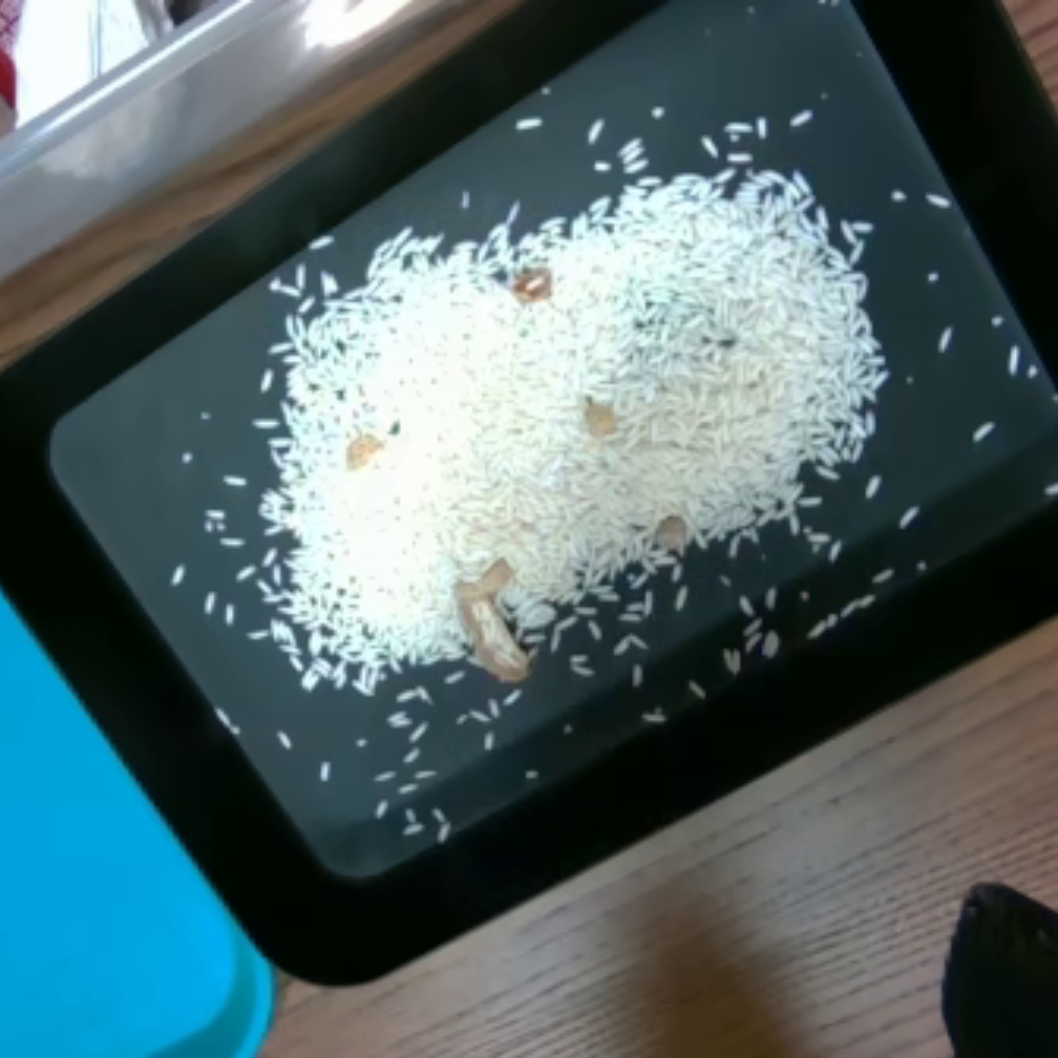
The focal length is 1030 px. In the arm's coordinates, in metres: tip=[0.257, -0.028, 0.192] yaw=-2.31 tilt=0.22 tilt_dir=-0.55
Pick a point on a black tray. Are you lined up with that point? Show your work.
Black tray: at (73, 489)
Going straight down, the gripper lands at: (488, 535)
Error right in the image ≈ -0.120 m
Error up in the image ≈ 0.011 m
Image right, in the arm's axes = (cos(yaw), sin(yaw)) = (cos(-2.31), sin(-2.31)) = (-0.674, -0.739)
Image up, in the arm's axes = (-sin(yaw), cos(yaw)) = (0.739, -0.674)
Move = error right · image right + error up · image up = -0.120 · (-0.674, -0.739) + 0.011 · (0.739, -0.674) = (0.089, 0.081) m
New position = tip + move = (0.257, -0.028) + (0.089, 0.081) = (0.346, 0.053) m
Distance to move = √(0.089² + 0.081²) = 0.120 m
Lined up (within 0.02 m)? 0.120 ≥ 0.02, so no
